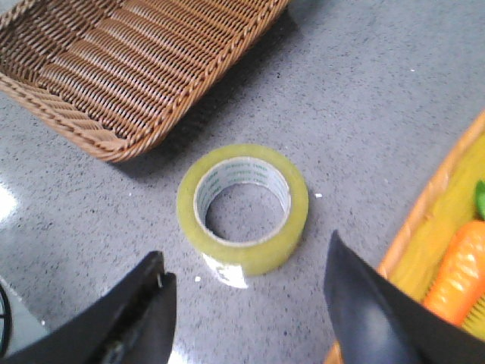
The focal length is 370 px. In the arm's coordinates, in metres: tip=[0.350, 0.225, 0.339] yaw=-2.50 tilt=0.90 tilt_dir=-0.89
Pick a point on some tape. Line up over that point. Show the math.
Tape: pixel (239, 163)
Going straight down, the gripper lands at: (264, 350)
Error right in the picture ≈ -0.013 m
Error up in the picture ≈ 0.147 m
Picture right, in the arm's axes = (cos(yaw), sin(yaw)) = (cos(-2.50), sin(-2.50)) = (-0.801, -0.598)
Picture up, in the arm's axes = (-sin(yaw), cos(yaw)) = (0.598, -0.801)
Move = error right * picture right + error up * picture up = -0.013 * (-0.801, -0.598) + 0.147 * (0.598, -0.801) = (0.098, -0.110) m
Target = tip + move = (0.350, 0.225) + (0.098, -0.110) = (0.448, 0.115) m
Distance to move = sqrt(0.098^2 + (-0.110)^2) = 0.147 m
Lined up to begin with (within 0.02 m)? 0.147 >= 0.02, so no
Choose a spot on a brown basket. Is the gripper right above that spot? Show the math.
Brown basket: pixel (110, 71)
Going straight down, the gripper lands at: (264, 350)
Error right in the picture ≈ -0.161 m
Error up in the picture ≈ 0.290 m
Picture right, in the arm's axes = (cos(yaw), sin(yaw)) = (cos(-2.50), sin(-2.50)) = (-0.801, -0.598)
Picture up, in the arm's axes = (-sin(yaw), cos(yaw)) = (0.598, -0.801)
Move = error right * picture right + error up * picture up = -0.161 * (-0.801, -0.598) + 0.290 * (0.598, -0.801) = (0.302, -0.136) m
Target = tip + move = (0.350, 0.225) + (0.302, -0.136) = (0.652, 0.089) m
Distance to move = sqrt(0.302^2 + (-0.136)^2) = 0.331 m
Lined up (within 0.02 m)? 0.331 >= 0.02, so no
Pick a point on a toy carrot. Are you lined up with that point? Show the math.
Toy carrot: pixel (458, 286)
Going straight down, the gripper lands at: (264, 350)
Error right in the picture ≈ 0.147 m
Error up in the picture ≈ 0.036 m
Picture right, in the arm's axes = (cos(yaw), sin(yaw)) = (cos(-2.50), sin(-2.50)) = (-0.801, -0.598)
Picture up, in the arm's axes = (-sin(yaw), cos(yaw)) = (0.598, -0.801)
Move = error right * picture right + error up * picture up = 0.147 * (-0.801, -0.598) + 0.036 * (0.598, -0.801) = (-0.096, -0.117) m
Target = tip + move = (0.350, 0.225) + (-0.096, -0.117) = (0.254, 0.108) m
Distance to move = sqrt((-0.096)^2 + (-0.117)^2) = 0.151 m
Lined up (within 0.02 m)? 0.151 >= 0.02, so no
